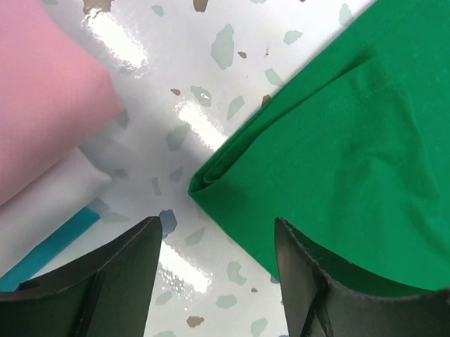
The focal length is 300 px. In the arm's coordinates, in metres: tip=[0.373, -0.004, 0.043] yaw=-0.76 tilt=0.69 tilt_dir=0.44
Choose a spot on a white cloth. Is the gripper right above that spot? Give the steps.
White cloth: at (23, 222)
Spot straight below the gripper: (205, 207)
Error right in the image ≈ -0.078 m
Error up in the image ≈ 0.013 m, after correcting for the viewing angle (in raw pixels, the point is below the landing spot)
Image right, in the arm's axes = (cos(yaw), sin(yaw)) = (cos(-0.76), sin(-0.76)) = (0.725, -0.689)
Image up, in the arm's axes = (-sin(yaw), cos(yaw)) = (0.689, 0.725)
Move = error right × image right + error up × image up = -0.078 × (0.725, -0.689) + 0.013 × (0.689, 0.725) = (-0.048, 0.063) m
Target = tip + move = (0.373, -0.004) + (-0.048, 0.063) = (0.325, 0.059) m
Distance to move = √((-0.048)² + 0.063²) = 0.079 m
Lined up (within 0.02 m)? 0.079 ≥ 0.02, so no
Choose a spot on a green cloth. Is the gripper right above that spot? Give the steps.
Green cloth: at (361, 154)
Spot straight below the gripper: (205, 207)
Error right in the image ≈ 0.103 m
Error up in the image ≈ 0.027 m
Image right, in the arm's axes = (cos(yaw), sin(yaw)) = (cos(-0.76), sin(-0.76)) = (0.725, -0.689)
Image up, in the arm's axes = (-sin(yaw), cos(yaw)) = (0.689, 0.725)
Move = error right × image right + error up × image up = 0.103 × (0.725, -0.689) + 0.027 × (0.689, 0.725) = (0.093, -0.051) m
Target = tip + move = (0.373, -0.004) + (0.093, -0.051) = (0.466, -0.055) m
Distance to move = √(0.093² + (-0.051)²) = 0.106 m
Lined up (within 0.02 m)? 0.106 ≥ 0.02, so no
